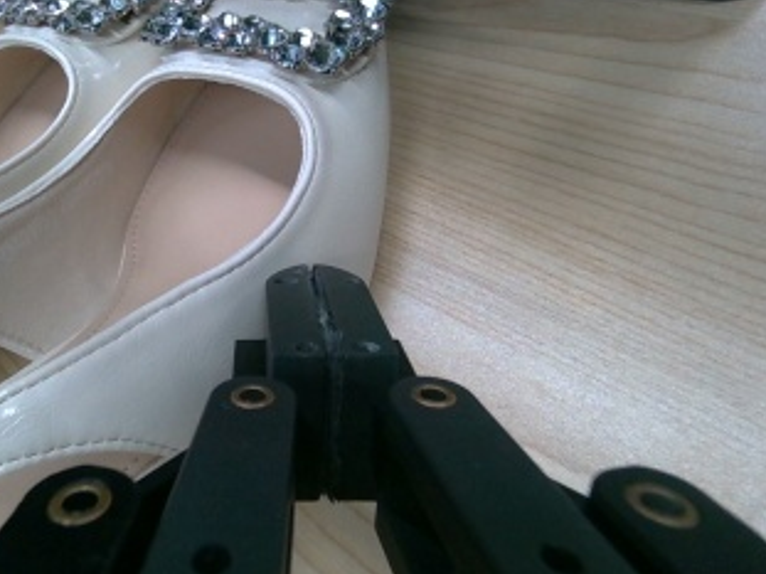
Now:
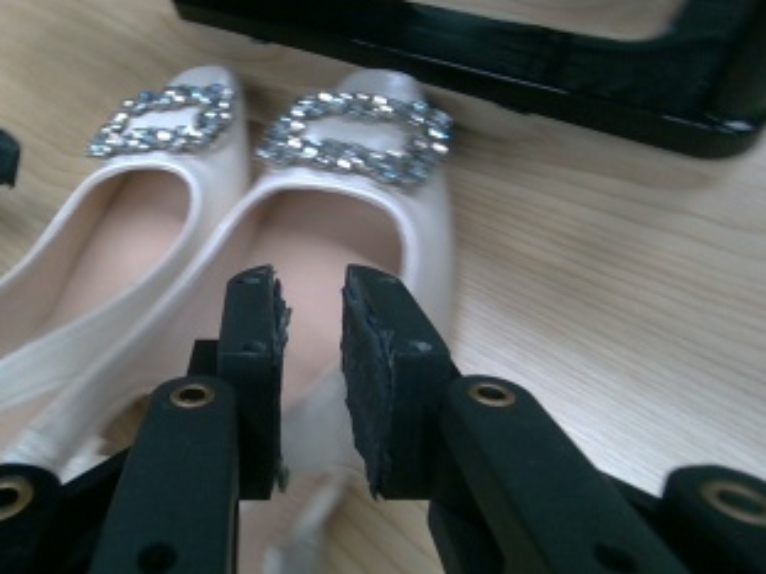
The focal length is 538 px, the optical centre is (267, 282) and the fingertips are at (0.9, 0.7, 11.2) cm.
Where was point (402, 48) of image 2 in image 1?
out of view
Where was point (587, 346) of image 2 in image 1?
[568, 245]
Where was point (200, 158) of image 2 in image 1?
[95, 47]
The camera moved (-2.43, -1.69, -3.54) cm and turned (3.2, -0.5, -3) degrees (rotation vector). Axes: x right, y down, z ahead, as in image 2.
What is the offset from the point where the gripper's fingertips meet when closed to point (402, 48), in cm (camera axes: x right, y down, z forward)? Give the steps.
In image 1: out of view, so can't triangulate
Depth: about 21.7 cm
Right of the camera = (x - centre x) * depth / focal length = (402 - 267) * 21.7 / 538 = 5.4 cm
Down from the camera = (y - centre y) * depth / focal length = (48 - 282) * 21.7 / 538 = -9.4 cm
Offset = (right, down, depth) - fingertips = (5.4, -9.4, 21.7) - (0.9, 0.7, 11.2) = (4.5, -10.1, 10.5) cm
Between the fingers? no
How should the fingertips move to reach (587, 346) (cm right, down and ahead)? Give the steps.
In image 1: (568, 245)
Lens distortion: small
Corrected for the turn = (568, 245) rotated by (-3.2, 0.5, 3) degrees = (574, 291)
Disparity in y = 291 - 346 = -55 px
Pixels from centre = 291 - 282 = 9 px
Depth = (focal length * move down - pixels from centre * move ahead) / disparity = (538 * (-1.69) - 9 * (-3.54)) / (-55) = (-909.22 - (-31.86)) / (-55) = -877.36 / (-55) = 16.0 cm
Right of the camera = (x - centre x) * depth / focal length = (587 - 267) * 16.0 / 538 = 9.5 cm
Down from the camera = (y - centre y) * depth / focal length = (346 - 282) * 16.0 / 538 = 1.9 cm
Offset = (right, down, depth) - fingertips = (9.5, 1.9, 16.0) - (0.9, 0.7, 11.2) = (8.6, 1.2, 4.8) cm
Between the fingers? no
